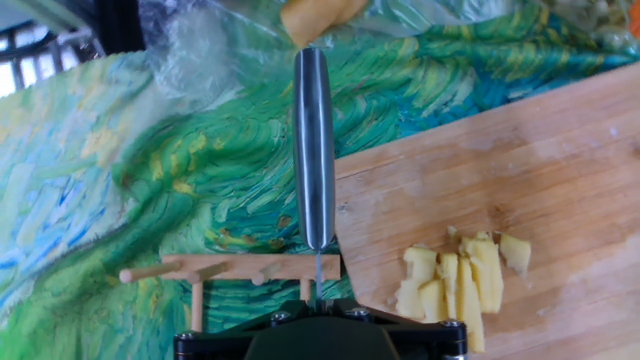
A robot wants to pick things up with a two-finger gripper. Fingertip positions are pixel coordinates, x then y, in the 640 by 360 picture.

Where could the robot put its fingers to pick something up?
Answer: [[145, 252], [148, 293]]

